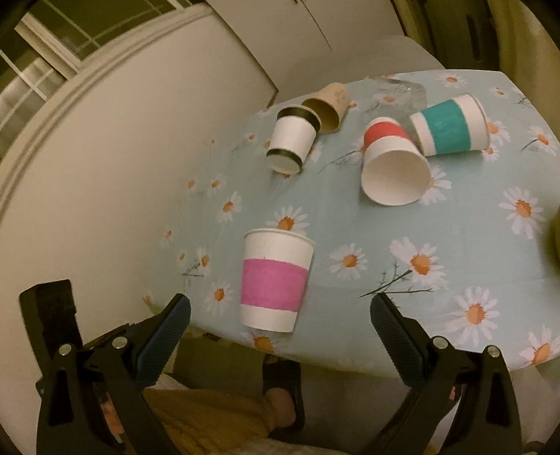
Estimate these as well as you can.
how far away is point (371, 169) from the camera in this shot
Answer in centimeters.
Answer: 19.7 centimeters.
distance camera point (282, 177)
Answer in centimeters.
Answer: 34.8 centimeters.
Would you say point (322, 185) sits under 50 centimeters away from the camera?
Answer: Yes.
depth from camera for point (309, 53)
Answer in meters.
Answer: 1.156 meters.
